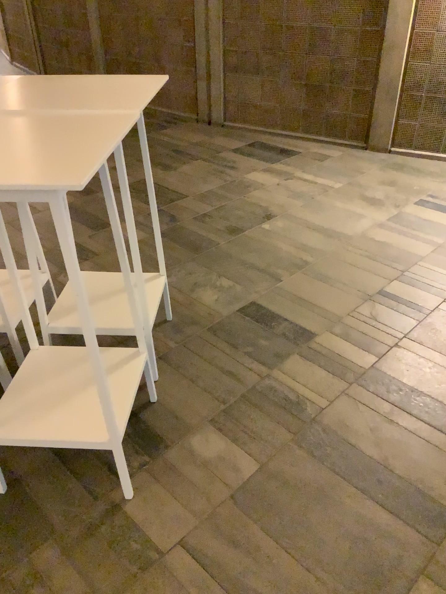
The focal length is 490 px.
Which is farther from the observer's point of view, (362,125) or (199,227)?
(362,125)

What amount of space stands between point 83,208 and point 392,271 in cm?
232

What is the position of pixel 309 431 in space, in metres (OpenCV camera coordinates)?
(0.35, 0.56, 1.96)

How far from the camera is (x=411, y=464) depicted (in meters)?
1.82

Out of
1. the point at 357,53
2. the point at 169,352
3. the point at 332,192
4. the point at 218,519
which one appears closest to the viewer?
the point at 218,519

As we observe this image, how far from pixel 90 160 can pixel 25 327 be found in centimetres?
111

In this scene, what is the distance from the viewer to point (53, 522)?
1.66 metres

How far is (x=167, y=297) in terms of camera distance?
2.55 metres

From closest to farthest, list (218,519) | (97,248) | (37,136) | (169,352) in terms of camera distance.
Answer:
(37,136)
(218,519)
(169,352)
(97,248)

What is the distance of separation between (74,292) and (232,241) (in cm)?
212

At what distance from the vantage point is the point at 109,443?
5.27ft

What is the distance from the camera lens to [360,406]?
207 centimetres

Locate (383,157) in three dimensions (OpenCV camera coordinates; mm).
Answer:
(1531, -1263, 4684)

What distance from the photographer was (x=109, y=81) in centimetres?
193

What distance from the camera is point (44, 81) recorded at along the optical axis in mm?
1949

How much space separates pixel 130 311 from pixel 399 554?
3.93 ft

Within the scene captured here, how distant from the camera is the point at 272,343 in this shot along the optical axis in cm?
243

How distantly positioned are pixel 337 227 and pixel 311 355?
1.43m

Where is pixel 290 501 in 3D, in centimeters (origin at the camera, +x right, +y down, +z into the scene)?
(24, 73, 171)

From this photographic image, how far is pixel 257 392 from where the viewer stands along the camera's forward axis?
2154 mm

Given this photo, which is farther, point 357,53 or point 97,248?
point 357,53

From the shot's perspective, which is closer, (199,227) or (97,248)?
(97,248)

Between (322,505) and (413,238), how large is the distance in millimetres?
2171
